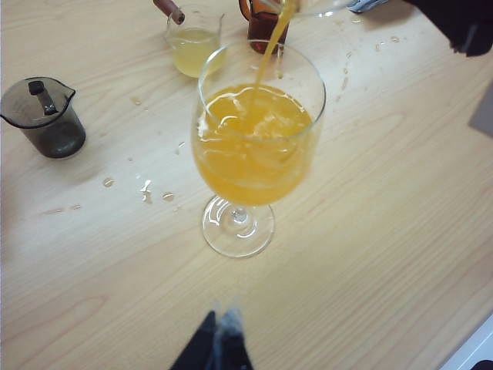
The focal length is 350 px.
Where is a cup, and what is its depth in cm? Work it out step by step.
Position in the image: (192, 38)
Endpoints: (166, 37), (219, 43)
Size in the image = √((219 - 166)² + (43 - 37)²) = 53 px
Real size ≈ 6.2 cm
Depth = focal length × real size / size in the image = 350 × 6.2 / 53 = 40.9 cm
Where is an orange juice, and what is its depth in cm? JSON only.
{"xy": [259, 166], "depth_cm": 18.7}
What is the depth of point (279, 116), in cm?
21.3
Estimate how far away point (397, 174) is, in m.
0.40
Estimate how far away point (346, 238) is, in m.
0.36
